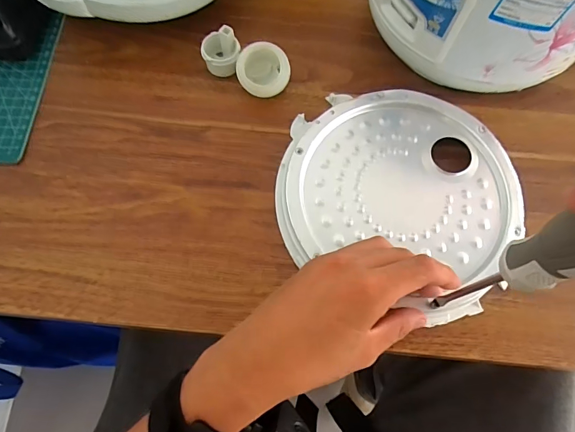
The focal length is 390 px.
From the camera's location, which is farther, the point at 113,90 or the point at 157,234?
the point at 113,90

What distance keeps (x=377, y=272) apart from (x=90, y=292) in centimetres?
20.9

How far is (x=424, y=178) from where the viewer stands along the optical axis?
1.041 ft

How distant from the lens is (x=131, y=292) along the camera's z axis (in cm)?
28.9

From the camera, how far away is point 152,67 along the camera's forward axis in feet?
1.191

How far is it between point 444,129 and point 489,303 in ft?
0.474

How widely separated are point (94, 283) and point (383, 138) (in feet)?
0.841

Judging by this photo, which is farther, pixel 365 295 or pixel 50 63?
pixel 50 63

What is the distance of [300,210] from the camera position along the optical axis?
299 millimetres

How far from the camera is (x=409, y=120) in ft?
1.091

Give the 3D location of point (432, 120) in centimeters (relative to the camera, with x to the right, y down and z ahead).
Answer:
(12.3, -8.1, 33.1)

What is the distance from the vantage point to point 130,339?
43.9 centimetres

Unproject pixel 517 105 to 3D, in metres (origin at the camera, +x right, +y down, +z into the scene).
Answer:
(0.223, -0.107, 0.377)

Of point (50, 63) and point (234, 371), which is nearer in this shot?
point (234, 371)

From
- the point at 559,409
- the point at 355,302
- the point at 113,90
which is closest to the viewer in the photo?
the point at 355,302

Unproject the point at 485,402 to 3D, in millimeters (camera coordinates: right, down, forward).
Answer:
(206, 193, 402)

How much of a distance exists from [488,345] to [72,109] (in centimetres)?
39.3

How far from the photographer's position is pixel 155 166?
32.8cm

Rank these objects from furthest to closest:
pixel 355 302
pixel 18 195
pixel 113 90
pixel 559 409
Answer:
pixel 559 409, pixel 113 90, pixel 18 195, pixel 355 302

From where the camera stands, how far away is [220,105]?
351 mm

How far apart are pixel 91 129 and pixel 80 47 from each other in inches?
3.63

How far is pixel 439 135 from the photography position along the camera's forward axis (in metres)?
0.327

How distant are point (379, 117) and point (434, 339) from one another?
0.602 ft
